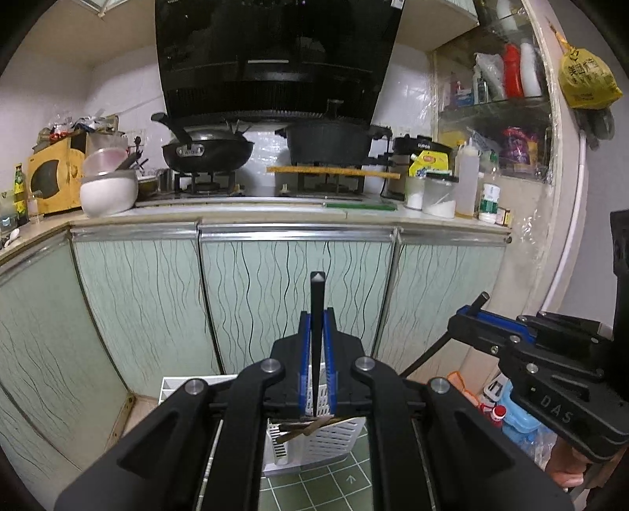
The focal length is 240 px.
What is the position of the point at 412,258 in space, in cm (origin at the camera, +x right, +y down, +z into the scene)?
(24.1, -0.4, 55.6)

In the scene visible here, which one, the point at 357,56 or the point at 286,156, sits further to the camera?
the point at 286,156

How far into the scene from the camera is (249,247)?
0.515 m

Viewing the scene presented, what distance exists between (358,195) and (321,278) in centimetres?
68.5

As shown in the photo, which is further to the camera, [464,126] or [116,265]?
[464,126]

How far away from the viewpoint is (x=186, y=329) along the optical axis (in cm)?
57.0

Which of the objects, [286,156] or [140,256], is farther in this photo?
[286,156]

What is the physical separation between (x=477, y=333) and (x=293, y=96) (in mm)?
995

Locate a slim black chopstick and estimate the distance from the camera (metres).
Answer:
[317,314], 0.113 metres

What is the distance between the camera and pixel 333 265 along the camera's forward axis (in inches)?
21.85

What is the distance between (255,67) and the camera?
2.202 feet

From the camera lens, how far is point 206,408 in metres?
0.060

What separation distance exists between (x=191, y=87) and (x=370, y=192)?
907mm

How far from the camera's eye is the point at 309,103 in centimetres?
83.5

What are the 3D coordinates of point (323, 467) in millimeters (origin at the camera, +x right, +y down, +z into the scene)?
(16, 332, 282)

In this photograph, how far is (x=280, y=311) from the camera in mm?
582

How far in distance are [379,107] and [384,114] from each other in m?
0.043

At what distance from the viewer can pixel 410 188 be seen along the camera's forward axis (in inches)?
26.42
